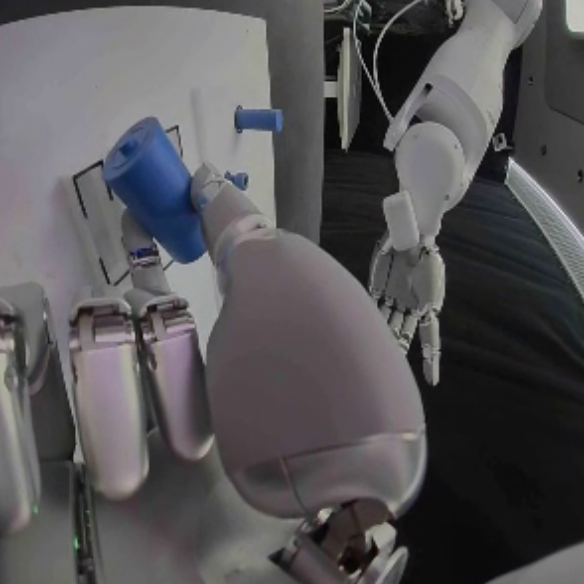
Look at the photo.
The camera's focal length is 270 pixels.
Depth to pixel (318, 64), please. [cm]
52.7 cm
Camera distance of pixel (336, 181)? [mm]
2046 mm
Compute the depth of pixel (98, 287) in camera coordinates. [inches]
4.9 in
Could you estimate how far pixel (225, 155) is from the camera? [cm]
22.1 cm
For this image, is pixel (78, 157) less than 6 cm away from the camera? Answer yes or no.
no
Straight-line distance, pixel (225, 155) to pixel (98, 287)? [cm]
14.7 cm
